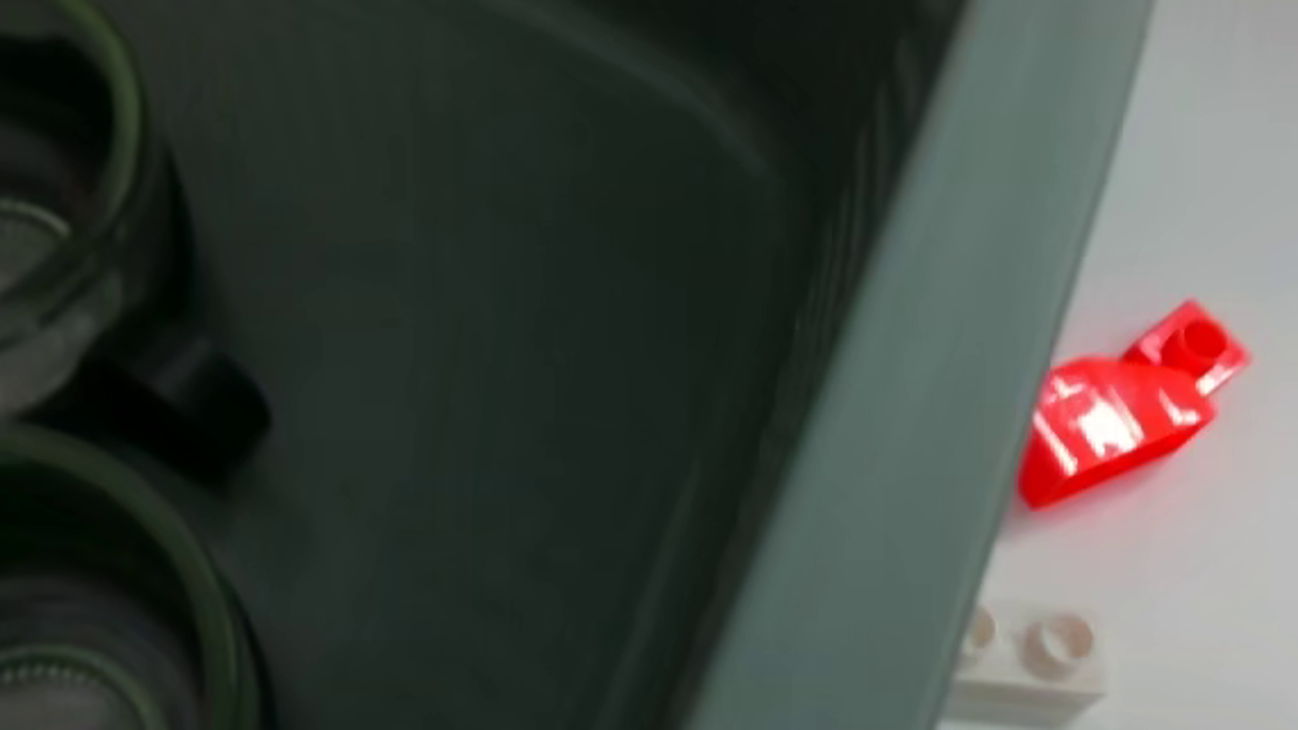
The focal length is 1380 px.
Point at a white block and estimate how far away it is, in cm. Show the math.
Pixel: (1033, 660)
Edge pixels: (1024, 720), (1036, 605)
Size in the image = √((1036 - 1024)² + (720 - 605)²) = 116 px
True size ≈ 1.9 cm
Depth = focal length · true size / size in the image = 1380 · 1.9 / 116 = 22.6 cm
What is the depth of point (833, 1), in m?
0.229
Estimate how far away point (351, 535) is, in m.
0.225
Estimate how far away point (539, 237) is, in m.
0.251
